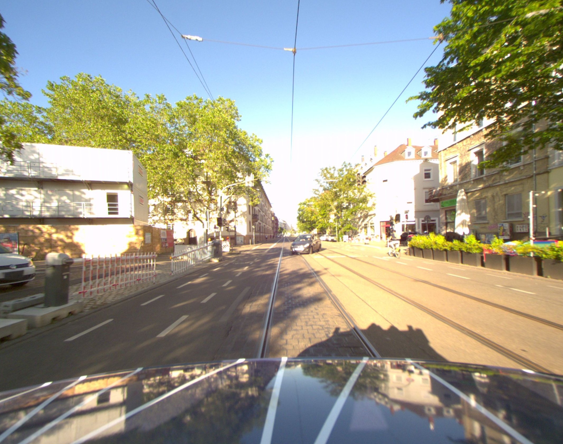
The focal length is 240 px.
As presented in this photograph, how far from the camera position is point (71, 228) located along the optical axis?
58.9ft

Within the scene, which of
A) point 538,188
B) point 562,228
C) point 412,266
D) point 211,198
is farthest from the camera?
point 211,198

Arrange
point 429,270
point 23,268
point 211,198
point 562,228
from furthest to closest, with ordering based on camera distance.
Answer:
1. point 211,198
2. point 562,228
3. point 429,270
4. point 23,268

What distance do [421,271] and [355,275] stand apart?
112 inches

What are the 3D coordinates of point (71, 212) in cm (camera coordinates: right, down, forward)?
(-1575, -67, 1834)

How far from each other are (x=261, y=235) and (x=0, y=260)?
55.8m

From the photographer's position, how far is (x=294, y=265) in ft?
42.6

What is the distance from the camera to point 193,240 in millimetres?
41718

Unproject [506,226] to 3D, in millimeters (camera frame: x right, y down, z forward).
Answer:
(14542, 315, 15420)

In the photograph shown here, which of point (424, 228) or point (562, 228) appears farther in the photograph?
point (424, 228)

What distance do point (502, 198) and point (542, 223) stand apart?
3.00m

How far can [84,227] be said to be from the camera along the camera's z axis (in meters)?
18.2

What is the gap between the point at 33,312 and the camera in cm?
495

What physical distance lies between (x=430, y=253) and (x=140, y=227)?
20210mm

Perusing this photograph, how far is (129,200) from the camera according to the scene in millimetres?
20193

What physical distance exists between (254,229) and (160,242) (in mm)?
27500

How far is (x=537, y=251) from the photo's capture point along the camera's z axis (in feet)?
25.4

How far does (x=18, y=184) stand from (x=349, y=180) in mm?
36920

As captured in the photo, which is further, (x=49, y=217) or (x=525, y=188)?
(x=49, y=217)

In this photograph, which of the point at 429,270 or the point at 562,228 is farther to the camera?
the point at 562,228

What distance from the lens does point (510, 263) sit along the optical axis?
8.79 meters

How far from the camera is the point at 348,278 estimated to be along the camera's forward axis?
335 inches

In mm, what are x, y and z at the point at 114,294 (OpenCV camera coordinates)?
(-5316, 2327, 7614)
